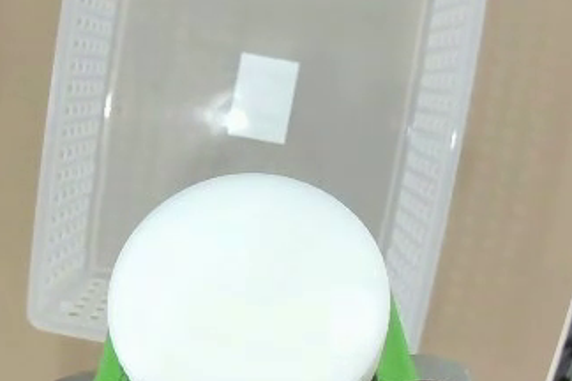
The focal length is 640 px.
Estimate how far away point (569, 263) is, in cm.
40.0
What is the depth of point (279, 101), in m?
0.387
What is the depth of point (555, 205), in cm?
39.4
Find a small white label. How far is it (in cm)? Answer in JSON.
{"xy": [258, 112], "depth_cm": 38.9}
